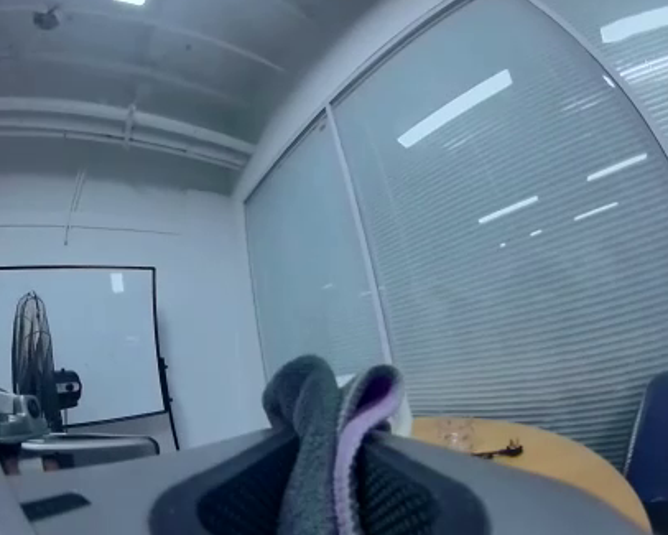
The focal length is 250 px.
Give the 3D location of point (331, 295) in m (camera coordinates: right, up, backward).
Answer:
(-0.012, -0.139, -1.230)

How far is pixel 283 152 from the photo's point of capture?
1.637 meters

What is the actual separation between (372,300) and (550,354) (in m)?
0.671

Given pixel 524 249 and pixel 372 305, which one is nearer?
pixel 524 249

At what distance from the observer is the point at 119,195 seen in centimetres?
162.5

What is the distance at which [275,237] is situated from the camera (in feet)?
5.415

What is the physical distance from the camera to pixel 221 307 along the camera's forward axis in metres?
1.751

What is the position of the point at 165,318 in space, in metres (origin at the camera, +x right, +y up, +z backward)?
(-1.172, -0.327, -1.490)

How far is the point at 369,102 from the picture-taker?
3.781 ft

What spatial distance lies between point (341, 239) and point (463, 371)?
782 mm

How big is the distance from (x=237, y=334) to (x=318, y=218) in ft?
3.493

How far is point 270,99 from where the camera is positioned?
1891 mm

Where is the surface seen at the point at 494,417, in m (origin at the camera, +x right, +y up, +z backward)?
(0.534, -0.472, -0.642)

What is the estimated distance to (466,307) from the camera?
0.774 metres

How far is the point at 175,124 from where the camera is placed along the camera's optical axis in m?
1.563

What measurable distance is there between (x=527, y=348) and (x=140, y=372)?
1798 millimetres

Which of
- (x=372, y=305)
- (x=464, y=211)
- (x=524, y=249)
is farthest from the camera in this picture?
(x=372, y=305)

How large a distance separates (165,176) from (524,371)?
106.36 inches

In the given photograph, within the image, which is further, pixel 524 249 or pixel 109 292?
pixel 109 292

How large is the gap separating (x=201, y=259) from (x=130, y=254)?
1.767ft

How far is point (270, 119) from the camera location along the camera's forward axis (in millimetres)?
1843

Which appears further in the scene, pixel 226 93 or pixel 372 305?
pixel 226 93

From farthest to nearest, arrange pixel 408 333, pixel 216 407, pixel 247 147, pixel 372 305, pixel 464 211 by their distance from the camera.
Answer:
pixel 247 147 → pixel 216 407 → pixel 372 305 → pixel 408 333 → pixel 464 211
